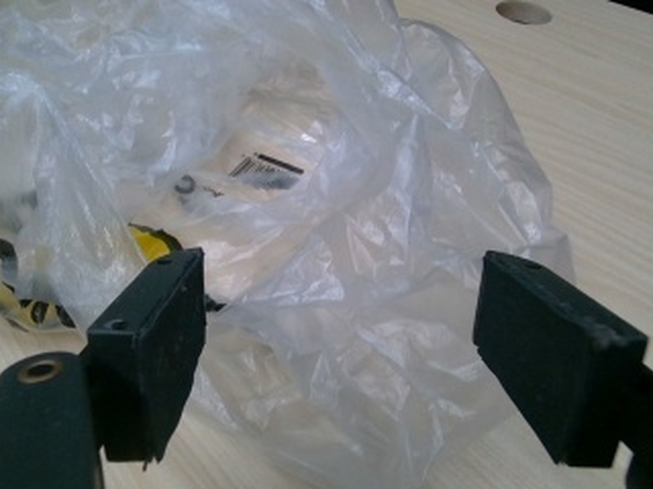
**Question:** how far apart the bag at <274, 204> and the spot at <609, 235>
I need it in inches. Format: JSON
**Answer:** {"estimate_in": 6.9}

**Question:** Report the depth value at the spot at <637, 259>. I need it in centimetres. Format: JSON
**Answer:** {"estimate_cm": 23.1}

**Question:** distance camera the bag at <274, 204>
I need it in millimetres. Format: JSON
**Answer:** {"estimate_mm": 232}

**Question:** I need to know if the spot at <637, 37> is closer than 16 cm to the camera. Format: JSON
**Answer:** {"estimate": false}

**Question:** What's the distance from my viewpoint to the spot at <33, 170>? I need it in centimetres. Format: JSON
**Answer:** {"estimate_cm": 18.0}

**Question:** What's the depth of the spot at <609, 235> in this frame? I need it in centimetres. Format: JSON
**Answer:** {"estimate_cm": 24.1}

